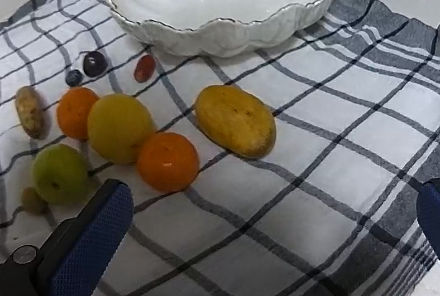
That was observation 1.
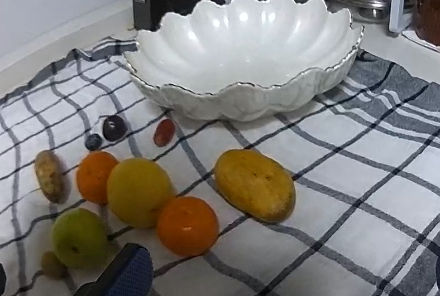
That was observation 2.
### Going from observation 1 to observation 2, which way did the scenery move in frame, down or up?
Down.

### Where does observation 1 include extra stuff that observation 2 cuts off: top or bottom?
Bottom.

